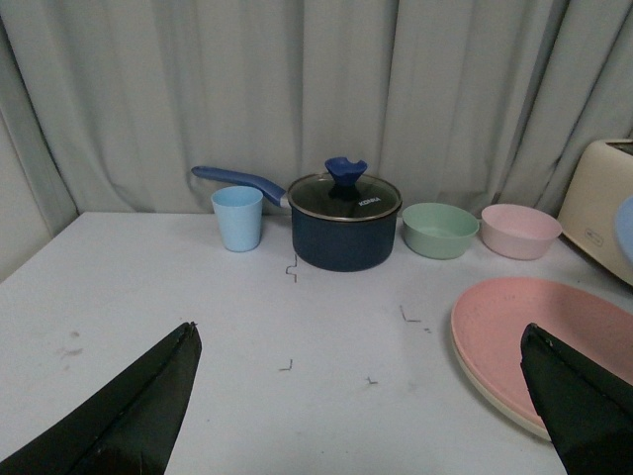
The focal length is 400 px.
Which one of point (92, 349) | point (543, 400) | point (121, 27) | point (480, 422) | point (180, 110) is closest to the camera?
point (543, 400)

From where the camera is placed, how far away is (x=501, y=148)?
2.044ft

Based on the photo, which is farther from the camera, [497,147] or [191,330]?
[497,147]

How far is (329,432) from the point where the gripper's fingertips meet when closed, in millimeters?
294

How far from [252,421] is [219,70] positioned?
453mm

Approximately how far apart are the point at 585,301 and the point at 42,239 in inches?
30.78

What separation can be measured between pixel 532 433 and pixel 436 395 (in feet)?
0.283

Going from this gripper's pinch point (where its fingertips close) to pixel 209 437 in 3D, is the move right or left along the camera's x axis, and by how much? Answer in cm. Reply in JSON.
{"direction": "left", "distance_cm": 10.4}

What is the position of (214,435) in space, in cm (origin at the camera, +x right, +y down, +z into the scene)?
(-9.1, 17.2, 35.1)

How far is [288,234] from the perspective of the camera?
67.1 cm

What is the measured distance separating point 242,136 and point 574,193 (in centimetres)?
54.0

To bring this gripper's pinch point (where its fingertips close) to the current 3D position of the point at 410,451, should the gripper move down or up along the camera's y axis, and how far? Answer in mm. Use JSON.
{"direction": "down", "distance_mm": 159}

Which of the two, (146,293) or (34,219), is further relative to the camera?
(34,219)

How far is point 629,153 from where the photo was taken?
56.6cm

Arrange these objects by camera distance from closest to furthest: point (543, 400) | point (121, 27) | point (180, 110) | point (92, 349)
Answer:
point (543, 400) → point (92, 349) → point (121, 27) → point (180, 110)

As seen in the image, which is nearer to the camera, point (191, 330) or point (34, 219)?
point (191, 330)

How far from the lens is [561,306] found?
0.480 metres

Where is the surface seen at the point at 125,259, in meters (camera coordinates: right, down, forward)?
(-0.288, 0.025, 0.592)

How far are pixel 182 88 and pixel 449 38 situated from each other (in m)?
0.381

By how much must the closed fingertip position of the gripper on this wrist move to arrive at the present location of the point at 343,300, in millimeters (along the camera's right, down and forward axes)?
(27, 53, 416)

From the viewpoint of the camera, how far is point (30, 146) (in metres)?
0.588

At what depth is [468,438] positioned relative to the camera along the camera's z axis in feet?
1.143

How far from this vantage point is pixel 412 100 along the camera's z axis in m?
0.573

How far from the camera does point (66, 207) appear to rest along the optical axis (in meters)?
0.676

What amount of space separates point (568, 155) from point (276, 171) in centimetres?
47.4

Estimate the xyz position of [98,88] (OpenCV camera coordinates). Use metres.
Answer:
(-0.321, -0.228, 0.577)

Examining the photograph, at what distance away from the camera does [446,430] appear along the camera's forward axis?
13.99 inches
